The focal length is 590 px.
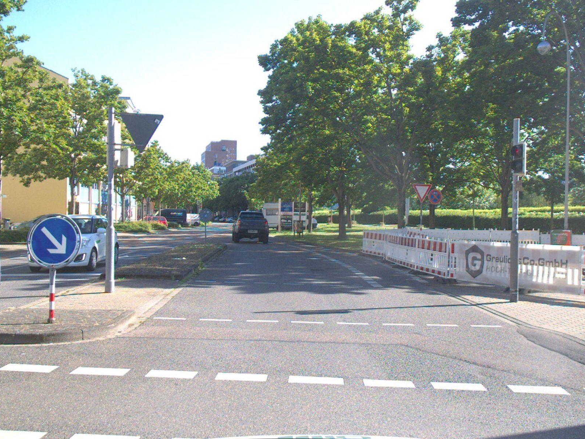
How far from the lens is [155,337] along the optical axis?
24.1 ft

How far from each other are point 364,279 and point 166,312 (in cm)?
707

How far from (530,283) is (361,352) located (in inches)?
317

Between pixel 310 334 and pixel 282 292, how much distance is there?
4.47 metres

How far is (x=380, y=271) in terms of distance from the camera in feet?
55.7

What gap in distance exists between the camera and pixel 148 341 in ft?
22.8

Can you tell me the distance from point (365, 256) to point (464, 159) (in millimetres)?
24479

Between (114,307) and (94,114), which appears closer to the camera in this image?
(114,307)

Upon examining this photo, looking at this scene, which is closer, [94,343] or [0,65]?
[94,343]

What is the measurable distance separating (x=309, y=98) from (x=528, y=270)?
1839 centimetres

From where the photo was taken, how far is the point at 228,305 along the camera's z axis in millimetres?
10223

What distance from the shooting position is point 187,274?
1421 centimetres

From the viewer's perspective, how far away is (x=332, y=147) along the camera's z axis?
1456 inches

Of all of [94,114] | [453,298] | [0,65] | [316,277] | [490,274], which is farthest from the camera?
[94,114]

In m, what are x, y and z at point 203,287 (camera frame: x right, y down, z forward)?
(-1.90, 1.38, 12.57)

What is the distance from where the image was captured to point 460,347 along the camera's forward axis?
7.10 m

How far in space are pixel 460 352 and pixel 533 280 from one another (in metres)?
7.08

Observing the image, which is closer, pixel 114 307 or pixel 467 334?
pixel 467 334

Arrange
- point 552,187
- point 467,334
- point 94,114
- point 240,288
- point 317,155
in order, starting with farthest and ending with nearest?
point 552,187 > point 94,114 > point 317,155 > point 240,288 > point 467,334

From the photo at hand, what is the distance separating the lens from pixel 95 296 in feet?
34.8

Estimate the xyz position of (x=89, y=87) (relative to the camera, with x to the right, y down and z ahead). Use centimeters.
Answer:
(-1483, -918, 4319)

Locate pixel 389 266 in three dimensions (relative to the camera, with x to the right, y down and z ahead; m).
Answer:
(3.15, 1.45, 19.20)

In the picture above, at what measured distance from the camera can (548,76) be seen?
27.9 m
